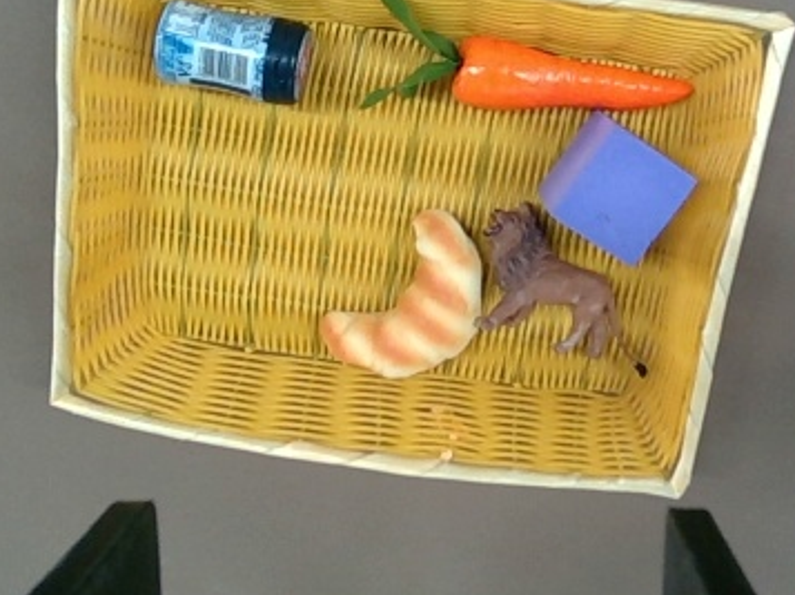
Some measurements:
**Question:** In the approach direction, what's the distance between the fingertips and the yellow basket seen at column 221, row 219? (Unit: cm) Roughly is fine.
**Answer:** 38 cm

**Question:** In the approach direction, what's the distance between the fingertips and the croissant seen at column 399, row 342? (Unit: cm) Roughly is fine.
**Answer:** 36 cm

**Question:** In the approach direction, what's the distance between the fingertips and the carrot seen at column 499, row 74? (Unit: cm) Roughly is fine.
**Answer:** 34 cm

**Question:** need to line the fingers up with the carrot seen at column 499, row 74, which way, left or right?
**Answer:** right

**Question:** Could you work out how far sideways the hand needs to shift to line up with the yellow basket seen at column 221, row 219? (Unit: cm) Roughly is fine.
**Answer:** left by 15 cm

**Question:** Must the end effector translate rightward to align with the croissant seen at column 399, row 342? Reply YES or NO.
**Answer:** NO

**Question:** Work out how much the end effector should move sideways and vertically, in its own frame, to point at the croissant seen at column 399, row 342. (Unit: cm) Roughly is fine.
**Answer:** left by 3 cm and down by 6 cm

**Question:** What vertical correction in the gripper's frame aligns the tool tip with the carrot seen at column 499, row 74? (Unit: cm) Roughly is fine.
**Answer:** up by 10 cm

